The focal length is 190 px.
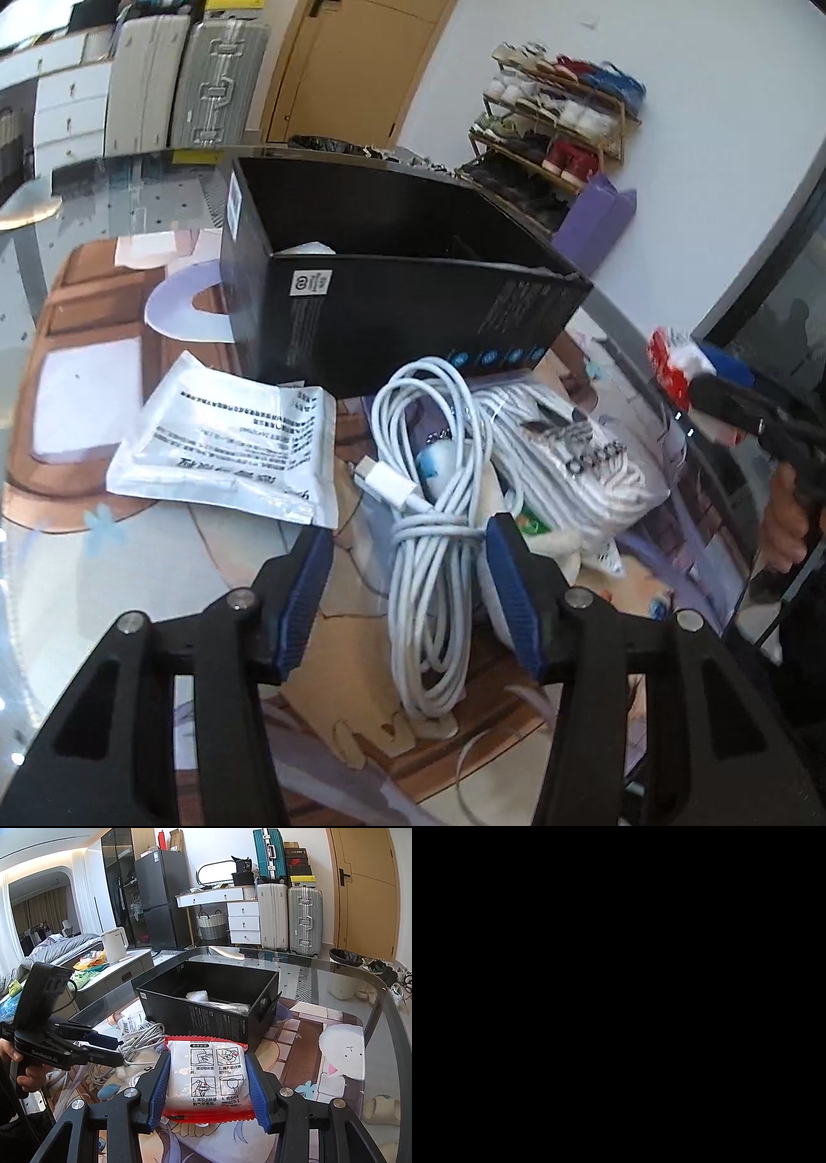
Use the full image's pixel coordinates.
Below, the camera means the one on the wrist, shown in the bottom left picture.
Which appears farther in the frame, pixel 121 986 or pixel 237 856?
pixel 237 856

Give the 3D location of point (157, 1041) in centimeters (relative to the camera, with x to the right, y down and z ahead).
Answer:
(-6.5, 6.0, 24.0)

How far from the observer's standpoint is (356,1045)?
0.197 m

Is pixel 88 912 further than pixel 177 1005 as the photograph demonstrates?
Yes

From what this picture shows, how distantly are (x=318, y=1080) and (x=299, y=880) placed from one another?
6.349 feet

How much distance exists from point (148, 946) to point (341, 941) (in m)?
2.751

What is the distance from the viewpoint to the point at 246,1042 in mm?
189

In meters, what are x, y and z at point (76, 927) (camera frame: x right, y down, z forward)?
(-2.967, -1.642, 3.287)

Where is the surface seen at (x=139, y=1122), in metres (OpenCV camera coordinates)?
(-0.028, 0.052, 0.061)

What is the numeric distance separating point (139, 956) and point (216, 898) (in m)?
1.217

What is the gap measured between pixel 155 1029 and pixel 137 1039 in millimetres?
29

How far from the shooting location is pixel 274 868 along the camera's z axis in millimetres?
1420

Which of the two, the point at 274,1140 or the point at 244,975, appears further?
the point at 244,975

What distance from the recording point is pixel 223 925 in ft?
6.984

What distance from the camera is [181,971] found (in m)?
0.344

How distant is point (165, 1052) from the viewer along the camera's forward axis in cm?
11.5

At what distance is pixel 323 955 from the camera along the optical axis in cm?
169.5

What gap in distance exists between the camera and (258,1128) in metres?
0.138

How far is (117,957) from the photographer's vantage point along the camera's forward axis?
3.749ft

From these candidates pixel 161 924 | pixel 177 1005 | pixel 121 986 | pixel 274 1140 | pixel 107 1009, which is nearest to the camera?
pixel 274 1140

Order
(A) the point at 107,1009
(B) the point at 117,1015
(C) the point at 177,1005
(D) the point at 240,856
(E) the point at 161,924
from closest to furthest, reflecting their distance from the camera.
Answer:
(C) the point at 177,1005
(B) the point at 117,1015
(A) the point at 107,1009
(D) the point at 240,856
(E) the point at 161,924

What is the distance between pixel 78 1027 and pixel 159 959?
2141 millimetres

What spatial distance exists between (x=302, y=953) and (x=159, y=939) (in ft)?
6.158
